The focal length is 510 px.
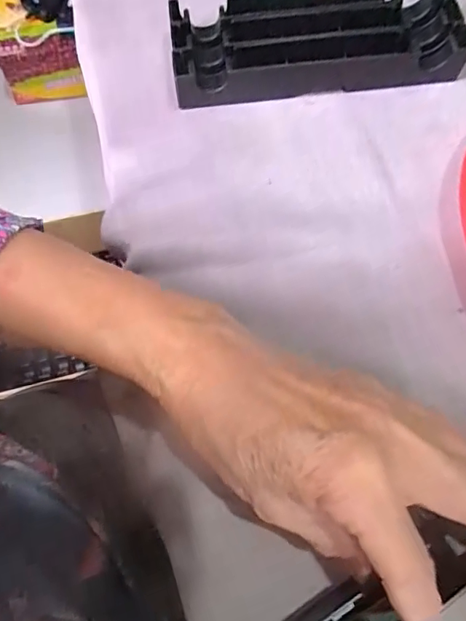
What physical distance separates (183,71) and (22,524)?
284 mm

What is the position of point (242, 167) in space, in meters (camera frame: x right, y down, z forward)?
(0.006, -0.096, 0.339)

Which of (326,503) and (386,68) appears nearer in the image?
(326,503)

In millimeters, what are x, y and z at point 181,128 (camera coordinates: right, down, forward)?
(-36, -126, 349)

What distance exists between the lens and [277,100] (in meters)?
0.360

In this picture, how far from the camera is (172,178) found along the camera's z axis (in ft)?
1.091

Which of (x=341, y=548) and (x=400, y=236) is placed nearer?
(x=341, y=548)

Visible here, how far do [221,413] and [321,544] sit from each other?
7.2 cm

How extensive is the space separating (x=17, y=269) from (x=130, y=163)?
0.132 meters

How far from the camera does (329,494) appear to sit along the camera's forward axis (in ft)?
0.583

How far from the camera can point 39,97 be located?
3.409ft

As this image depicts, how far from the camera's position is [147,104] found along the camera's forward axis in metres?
0.346

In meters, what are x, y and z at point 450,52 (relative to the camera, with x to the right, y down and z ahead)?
(0.145, -0.173, 0.344)

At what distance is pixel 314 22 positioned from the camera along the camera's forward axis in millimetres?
347

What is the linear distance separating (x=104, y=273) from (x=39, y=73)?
0.931 metres

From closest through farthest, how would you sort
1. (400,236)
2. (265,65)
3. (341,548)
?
1. (341,548)
2. (400,236)
3. (265,65)

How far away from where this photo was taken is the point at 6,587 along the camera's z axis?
0.753 ft

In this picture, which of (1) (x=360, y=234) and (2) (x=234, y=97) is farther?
(2) (x=234, y=97)

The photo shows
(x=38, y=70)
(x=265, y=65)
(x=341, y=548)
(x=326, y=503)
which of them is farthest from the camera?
(x=38, y=70)

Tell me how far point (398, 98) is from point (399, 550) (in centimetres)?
30.0

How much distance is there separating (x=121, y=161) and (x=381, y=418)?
0.792 feet

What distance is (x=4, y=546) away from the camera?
0.244m

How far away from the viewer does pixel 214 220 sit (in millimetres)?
314
